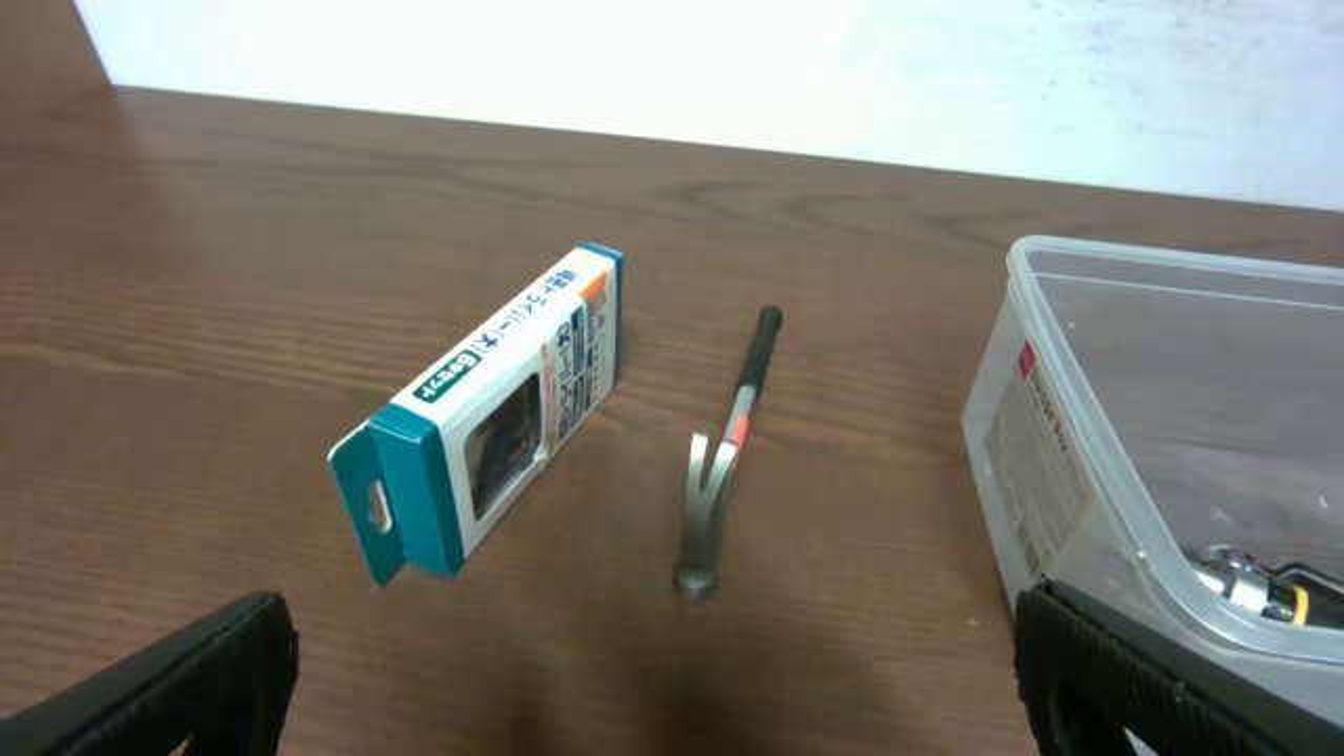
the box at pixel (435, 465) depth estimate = 22 centimetres
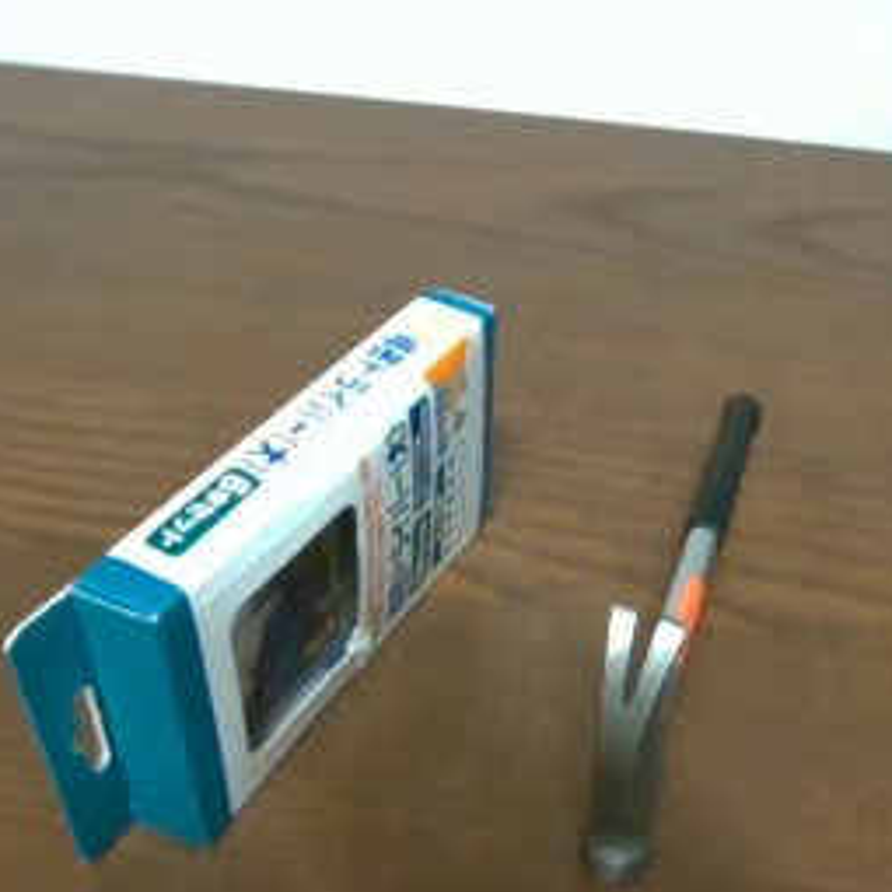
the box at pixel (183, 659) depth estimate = 22 centimetres
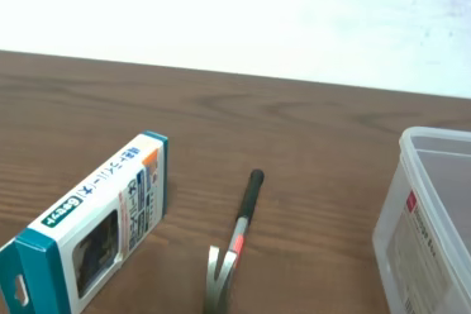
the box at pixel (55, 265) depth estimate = 22 centimetres
